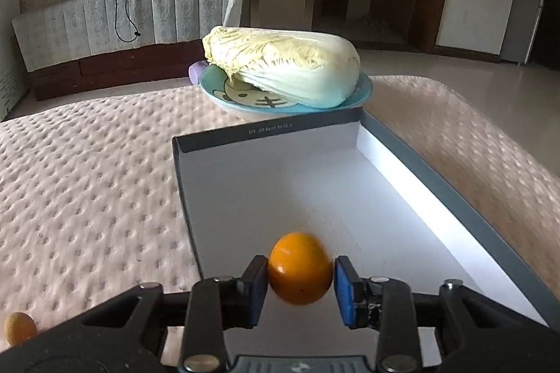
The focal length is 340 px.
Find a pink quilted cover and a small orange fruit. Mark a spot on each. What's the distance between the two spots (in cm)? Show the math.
Pink quilted cover: pixel (61, 213), depth ≈ 22.9 cm
Small orange fruit: pixel (298, 263), depth ≈ 13.5 cm
Offset in the image plane ≈ 20.1 cm
Depth offset = 22.9 - 13.5 = 9.4 cm
Straight-line distance = √(offset in the image plane² + depth offset²) = √(20.1² + 9.4²) = 22.2 cm
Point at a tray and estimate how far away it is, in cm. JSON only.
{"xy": [336, 176], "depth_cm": 28.7}
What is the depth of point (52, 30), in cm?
117.8
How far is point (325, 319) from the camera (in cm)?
18.3
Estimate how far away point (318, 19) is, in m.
2.030
